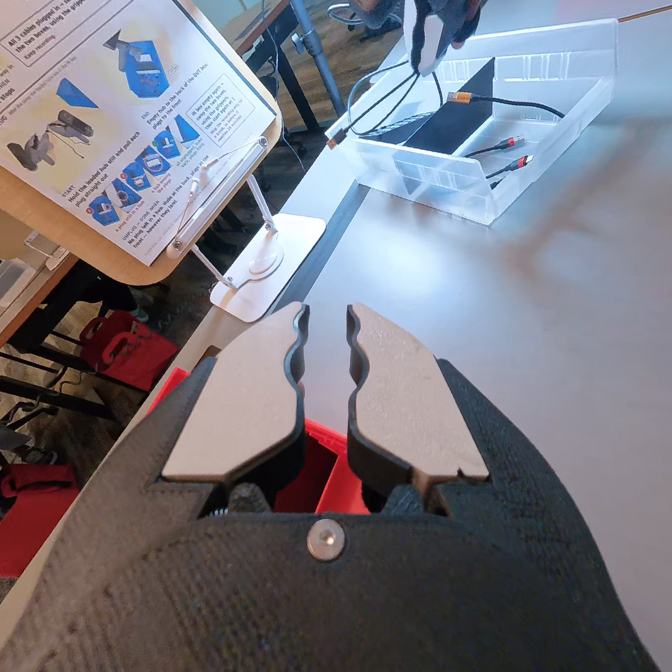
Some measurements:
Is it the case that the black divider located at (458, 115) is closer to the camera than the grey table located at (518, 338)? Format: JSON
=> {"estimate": false}
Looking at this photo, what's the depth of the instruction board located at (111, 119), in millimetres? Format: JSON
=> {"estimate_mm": 345}
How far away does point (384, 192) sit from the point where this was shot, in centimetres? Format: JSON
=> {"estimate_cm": 51.4}
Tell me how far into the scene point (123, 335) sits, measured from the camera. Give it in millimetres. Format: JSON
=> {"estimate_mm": 1527}
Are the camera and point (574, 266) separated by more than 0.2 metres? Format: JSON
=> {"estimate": true}
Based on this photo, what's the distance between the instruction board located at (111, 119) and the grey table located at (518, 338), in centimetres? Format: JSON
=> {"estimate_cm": 51.1}
